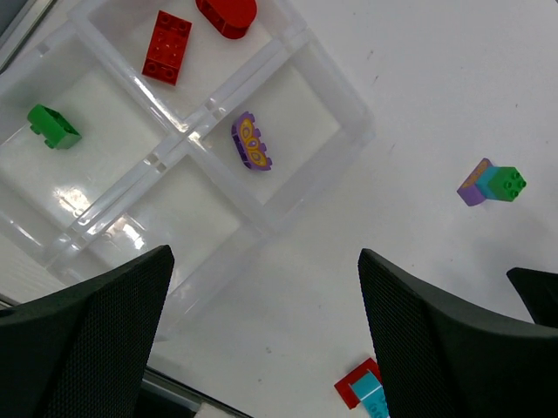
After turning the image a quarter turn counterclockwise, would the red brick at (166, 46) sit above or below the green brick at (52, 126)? above
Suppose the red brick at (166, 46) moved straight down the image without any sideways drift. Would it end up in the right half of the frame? no
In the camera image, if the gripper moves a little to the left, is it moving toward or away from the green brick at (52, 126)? toward
